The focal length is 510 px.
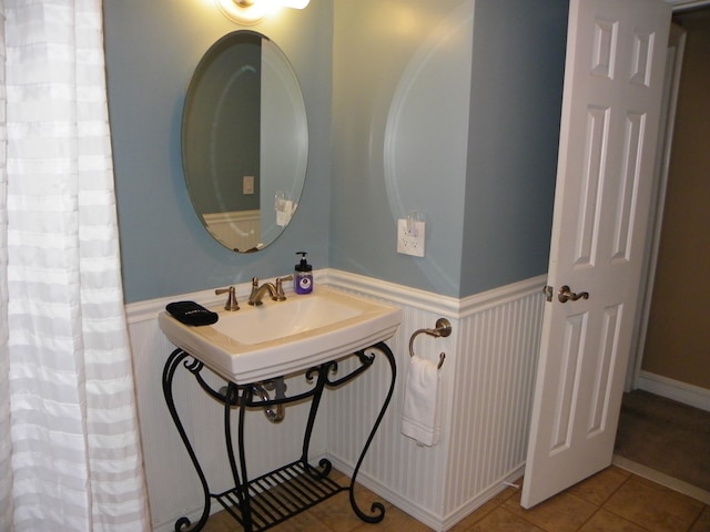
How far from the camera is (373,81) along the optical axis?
1934mm

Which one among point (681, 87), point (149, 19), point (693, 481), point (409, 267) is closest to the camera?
point (149, 19)

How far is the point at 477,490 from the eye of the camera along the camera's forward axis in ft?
6.82

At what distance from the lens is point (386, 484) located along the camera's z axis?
213 cm

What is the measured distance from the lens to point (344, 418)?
2264 millimetres

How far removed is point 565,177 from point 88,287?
59.4 inches

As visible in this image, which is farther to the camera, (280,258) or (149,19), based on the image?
(280,258)

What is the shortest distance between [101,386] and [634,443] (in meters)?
2.51

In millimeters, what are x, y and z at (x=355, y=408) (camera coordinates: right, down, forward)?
(2, 609, 2199)

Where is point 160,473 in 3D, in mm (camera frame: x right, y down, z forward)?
(-686, 732, 1812)

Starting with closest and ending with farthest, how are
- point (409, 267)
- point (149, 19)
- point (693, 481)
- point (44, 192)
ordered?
point (44, 192), point (149, 19), point (409, 267), point (693, 481)

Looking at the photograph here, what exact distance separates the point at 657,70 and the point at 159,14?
6.00 ft

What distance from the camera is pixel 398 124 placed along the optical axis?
6.15 feet

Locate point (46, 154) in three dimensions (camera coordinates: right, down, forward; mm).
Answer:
(-611, -221, 1018)

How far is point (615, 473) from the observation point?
2.33 metres

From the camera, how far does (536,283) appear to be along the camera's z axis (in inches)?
84.1

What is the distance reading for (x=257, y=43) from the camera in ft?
6.04

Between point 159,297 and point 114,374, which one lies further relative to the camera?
point 159,297

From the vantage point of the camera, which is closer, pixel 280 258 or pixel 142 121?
pixel 142 121

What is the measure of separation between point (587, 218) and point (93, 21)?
1660 mm

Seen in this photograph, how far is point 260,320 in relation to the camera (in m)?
1.84

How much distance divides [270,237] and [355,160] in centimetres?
46

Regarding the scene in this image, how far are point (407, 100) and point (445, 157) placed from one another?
27 centimetres
